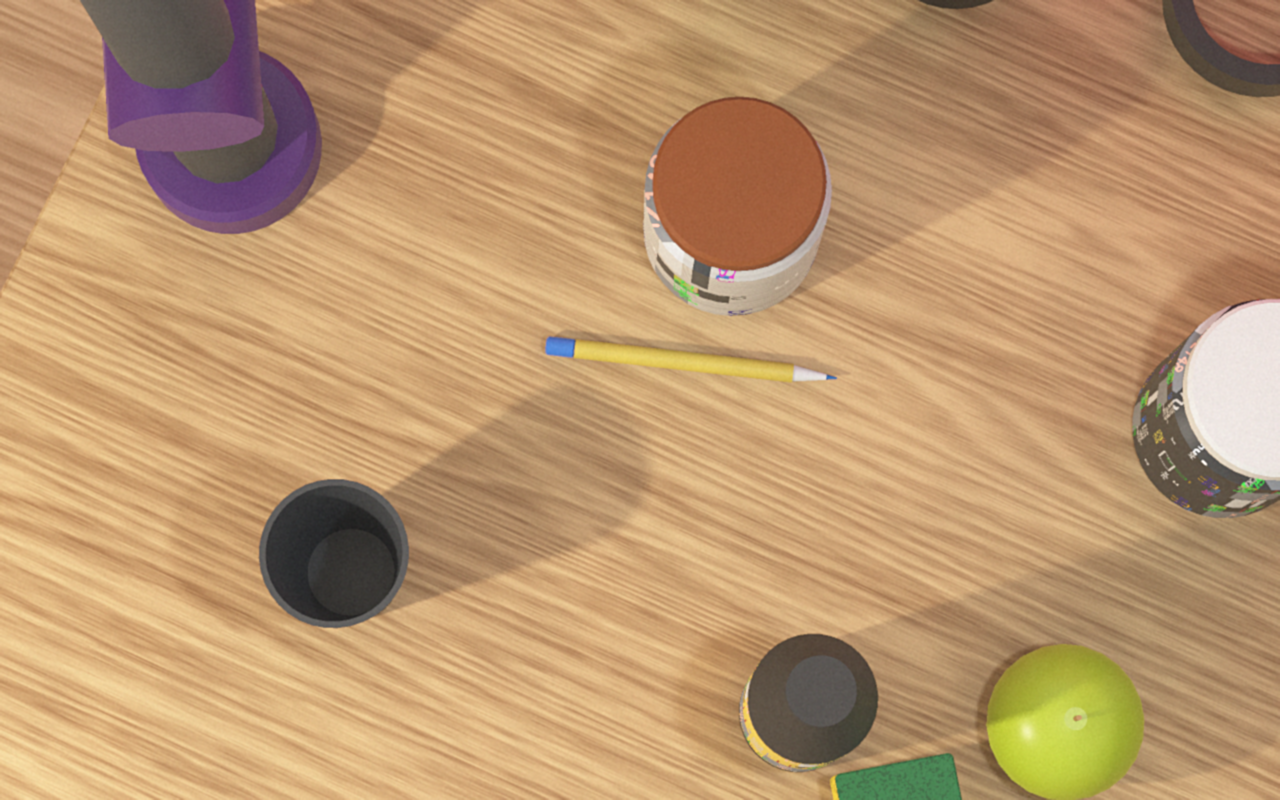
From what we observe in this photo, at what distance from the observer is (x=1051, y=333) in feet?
4.861

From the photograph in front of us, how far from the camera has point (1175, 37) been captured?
4.908 ft

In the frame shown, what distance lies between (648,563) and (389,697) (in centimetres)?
14.0

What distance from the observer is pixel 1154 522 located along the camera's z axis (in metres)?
1.468

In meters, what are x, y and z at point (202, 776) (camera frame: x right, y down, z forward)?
(-0.209, 0.180, 1.446)

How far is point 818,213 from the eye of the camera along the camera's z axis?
137.7 cm

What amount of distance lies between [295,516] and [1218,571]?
0.445 m

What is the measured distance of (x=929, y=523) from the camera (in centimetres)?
146.7

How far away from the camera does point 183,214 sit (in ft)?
4.792

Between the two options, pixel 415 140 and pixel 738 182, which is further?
pixel 415 140

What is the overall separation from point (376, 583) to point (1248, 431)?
42.0 centimetres

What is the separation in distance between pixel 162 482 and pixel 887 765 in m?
0.375

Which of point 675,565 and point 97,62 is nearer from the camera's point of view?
point 675,565

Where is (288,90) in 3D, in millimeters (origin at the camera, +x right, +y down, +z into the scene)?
(-170, -149, 1463)

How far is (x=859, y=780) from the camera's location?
1.410 m

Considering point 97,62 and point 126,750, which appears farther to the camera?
point 97,62

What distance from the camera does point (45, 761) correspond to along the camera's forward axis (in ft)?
4.748
